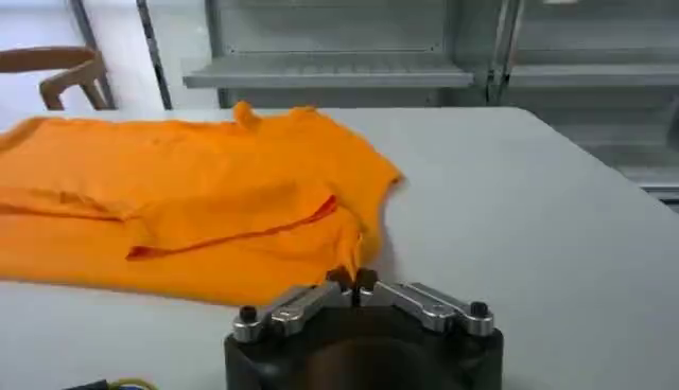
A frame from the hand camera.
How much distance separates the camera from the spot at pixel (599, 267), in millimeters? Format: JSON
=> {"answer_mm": 246}
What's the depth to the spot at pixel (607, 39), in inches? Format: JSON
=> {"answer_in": 51.8}
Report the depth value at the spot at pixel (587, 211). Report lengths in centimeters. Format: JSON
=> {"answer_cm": 30.9}
